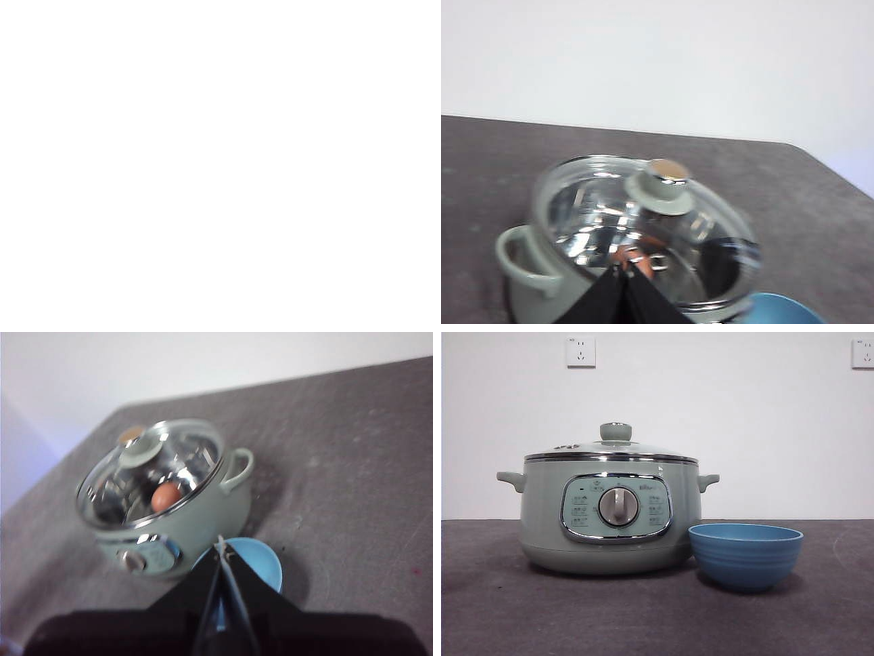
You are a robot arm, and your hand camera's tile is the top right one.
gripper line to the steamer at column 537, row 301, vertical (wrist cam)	down: 6 inches
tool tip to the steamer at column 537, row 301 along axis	8 inches
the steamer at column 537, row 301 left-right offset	left: 3 inches
